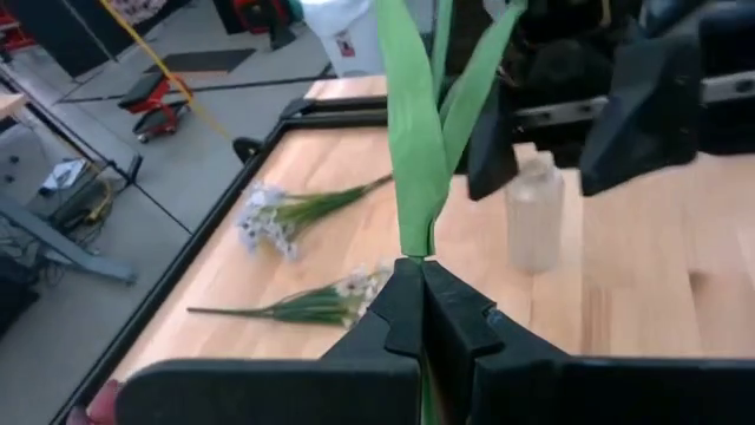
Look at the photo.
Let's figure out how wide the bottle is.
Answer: 5.1 centimetres
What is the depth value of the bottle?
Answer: 36.3 centimetres
